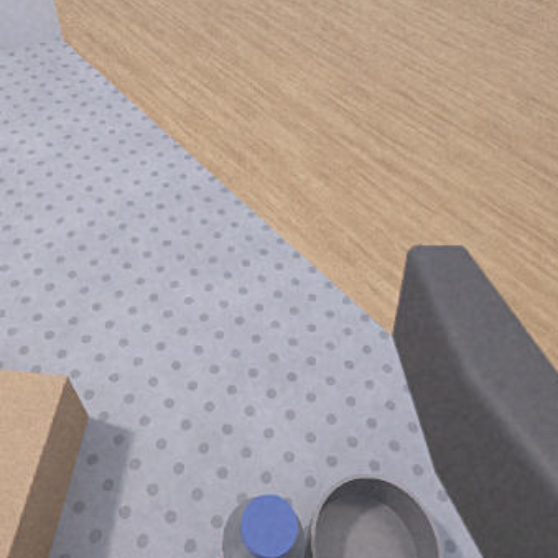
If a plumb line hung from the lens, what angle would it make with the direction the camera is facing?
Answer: 36 deg
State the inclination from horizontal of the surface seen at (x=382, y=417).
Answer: 0 deg
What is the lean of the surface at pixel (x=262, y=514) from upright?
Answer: 90 deg
